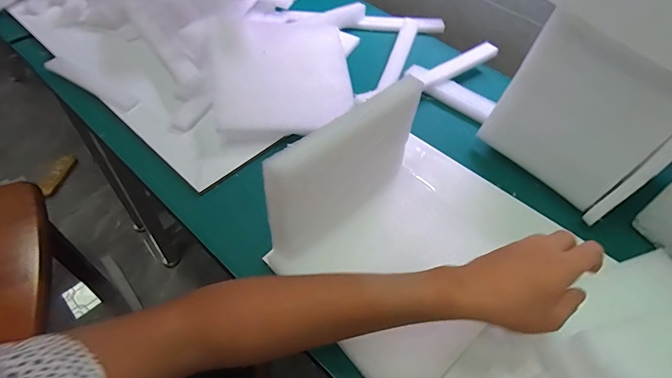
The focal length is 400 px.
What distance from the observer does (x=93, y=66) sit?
0.717m

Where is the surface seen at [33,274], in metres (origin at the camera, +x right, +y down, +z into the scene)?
(-0.620, 0.176, 0.812)

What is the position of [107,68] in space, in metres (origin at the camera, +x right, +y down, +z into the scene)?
(-0.412, -0.219, 0.717)

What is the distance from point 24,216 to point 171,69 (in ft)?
1.817

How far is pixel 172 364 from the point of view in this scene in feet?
0.979

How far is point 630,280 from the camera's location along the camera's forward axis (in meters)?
0.426

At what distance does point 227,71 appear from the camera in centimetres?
62.1

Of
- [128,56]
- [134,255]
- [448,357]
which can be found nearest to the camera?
[448,357]

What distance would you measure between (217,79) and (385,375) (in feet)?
1.592

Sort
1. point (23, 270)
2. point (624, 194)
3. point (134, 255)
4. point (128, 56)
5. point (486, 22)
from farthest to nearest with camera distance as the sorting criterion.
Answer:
point (134, 255)
point (486, 22)
point (23, 270)
point (128, 56)
point (624, 194)

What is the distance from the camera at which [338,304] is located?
1.030ft

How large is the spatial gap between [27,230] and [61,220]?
26.92 inches

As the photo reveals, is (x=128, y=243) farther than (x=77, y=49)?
Yes

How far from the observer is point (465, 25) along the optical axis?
1015mm

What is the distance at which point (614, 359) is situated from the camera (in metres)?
0.366

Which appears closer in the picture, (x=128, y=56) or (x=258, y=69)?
(x=258, y=69)

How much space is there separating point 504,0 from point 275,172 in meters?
0.857

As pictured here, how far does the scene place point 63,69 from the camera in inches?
26.79

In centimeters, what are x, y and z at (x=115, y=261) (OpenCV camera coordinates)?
(-72.4, 23.7, 130.4)

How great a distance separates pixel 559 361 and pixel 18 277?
946 mm

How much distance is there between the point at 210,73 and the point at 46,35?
0.361 metres

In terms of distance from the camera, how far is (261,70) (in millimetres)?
615

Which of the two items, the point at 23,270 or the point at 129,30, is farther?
the point at 23,270
